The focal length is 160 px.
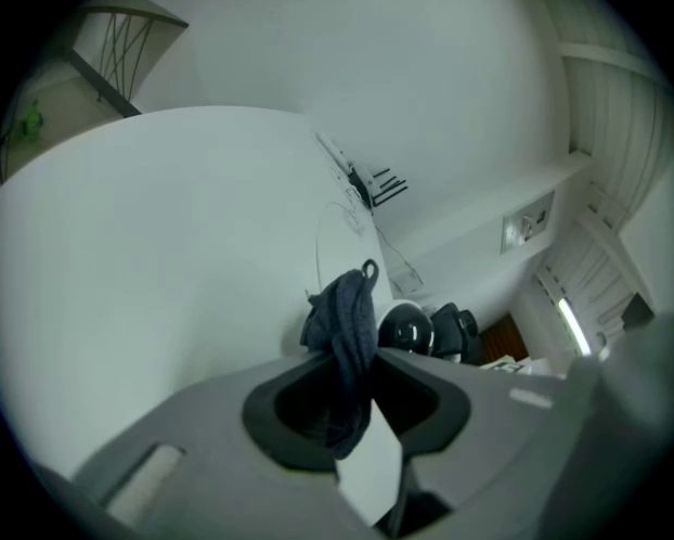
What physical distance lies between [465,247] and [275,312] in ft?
4.34

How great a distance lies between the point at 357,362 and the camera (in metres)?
0.09

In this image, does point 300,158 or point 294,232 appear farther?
point 300,158

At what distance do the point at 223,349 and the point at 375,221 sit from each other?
3.657 feet

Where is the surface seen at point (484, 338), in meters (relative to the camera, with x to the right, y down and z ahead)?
(3.662, 1.744, 2.995)

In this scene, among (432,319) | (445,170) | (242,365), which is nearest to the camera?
(242,365)

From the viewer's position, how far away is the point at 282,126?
34.9cm

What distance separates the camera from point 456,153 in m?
0.69

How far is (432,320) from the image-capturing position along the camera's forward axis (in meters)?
1.44

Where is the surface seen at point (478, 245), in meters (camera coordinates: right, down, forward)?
(1.055, -0.183, 0.971)

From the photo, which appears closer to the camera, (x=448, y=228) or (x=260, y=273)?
(x=260, y=273)

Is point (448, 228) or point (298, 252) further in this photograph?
point (448, 228)

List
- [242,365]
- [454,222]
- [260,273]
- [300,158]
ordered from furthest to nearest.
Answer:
1. [454,222]
2. [300,158]
3. [260,273]
4. [242,365]

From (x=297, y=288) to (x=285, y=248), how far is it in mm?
51

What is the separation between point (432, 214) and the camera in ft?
3.31

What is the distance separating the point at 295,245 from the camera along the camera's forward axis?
0.21 meters

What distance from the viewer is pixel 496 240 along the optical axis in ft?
3.02

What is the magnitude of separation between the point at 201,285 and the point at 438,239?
1226 millimetres

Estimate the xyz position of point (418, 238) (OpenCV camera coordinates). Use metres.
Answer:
(0.598, -0.236, 1.101)

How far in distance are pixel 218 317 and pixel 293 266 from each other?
10.2 centimetres

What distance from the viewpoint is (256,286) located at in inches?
5.47

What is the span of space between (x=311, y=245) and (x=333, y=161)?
58.7cm

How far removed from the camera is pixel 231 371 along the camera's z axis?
91mm
